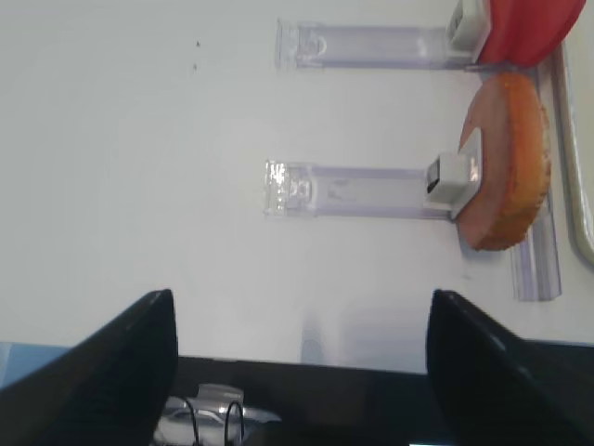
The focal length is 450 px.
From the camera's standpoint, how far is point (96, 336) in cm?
9.1

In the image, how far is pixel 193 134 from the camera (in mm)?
331

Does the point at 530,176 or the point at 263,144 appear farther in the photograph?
the point at 263,144

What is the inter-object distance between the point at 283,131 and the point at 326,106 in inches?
1.44

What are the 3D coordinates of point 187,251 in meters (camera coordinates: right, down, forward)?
(-0.074, 0.033, 0.304)

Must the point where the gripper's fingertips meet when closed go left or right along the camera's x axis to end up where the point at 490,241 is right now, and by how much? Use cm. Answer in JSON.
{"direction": "right", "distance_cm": 10.1}

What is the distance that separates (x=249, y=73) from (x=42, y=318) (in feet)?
0.720

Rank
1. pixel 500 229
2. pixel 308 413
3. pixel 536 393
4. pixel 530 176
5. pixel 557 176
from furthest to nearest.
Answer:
pixel 557 176, pixel 308 413, pixel 500 229, pixel 530 176, pixel 536 393

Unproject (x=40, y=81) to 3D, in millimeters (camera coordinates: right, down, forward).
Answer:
(-198, -93, 352)

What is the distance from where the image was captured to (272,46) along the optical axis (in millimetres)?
349

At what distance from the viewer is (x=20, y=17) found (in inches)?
14.67

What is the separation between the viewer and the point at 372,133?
12.72 inches

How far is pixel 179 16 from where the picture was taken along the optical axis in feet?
1.192

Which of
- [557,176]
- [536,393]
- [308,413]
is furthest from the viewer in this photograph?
[557,176]

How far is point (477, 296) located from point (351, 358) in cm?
8.9

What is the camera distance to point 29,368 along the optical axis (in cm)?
28.9

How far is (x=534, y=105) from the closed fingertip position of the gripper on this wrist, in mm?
162

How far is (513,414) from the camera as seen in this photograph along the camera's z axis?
0.248ft

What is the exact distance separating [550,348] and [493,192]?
0.119 meters

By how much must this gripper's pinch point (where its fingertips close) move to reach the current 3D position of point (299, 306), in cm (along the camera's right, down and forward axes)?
(0.0, 3.8, 16.9)

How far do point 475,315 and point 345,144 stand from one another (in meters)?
0.232

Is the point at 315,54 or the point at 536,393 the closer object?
the point at 536,393

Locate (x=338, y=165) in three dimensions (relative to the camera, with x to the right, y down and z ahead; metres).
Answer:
(0.028, -0.025, 0.317)

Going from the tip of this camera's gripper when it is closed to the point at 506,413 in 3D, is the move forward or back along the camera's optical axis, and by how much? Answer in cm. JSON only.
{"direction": "back", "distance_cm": 4.3}

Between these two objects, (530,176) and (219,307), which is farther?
(219,307)

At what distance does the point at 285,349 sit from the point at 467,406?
0.199 meters

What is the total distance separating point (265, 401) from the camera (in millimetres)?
277
